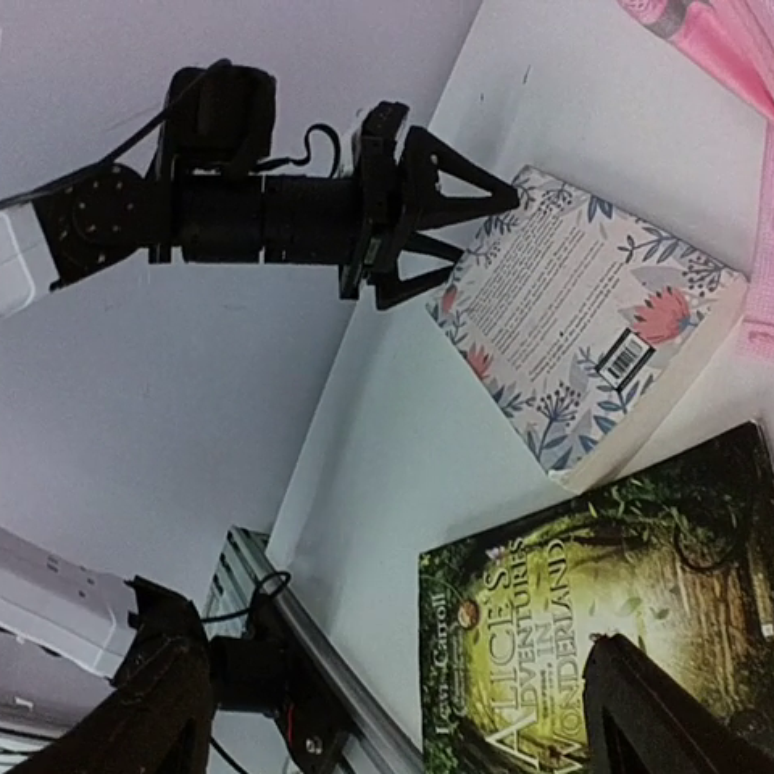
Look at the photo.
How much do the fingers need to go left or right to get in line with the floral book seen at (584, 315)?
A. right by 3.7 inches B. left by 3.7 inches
A
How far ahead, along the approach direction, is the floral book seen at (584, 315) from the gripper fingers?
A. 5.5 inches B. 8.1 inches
B
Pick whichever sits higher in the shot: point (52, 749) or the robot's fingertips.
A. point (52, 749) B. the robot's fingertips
B
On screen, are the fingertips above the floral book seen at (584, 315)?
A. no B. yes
A
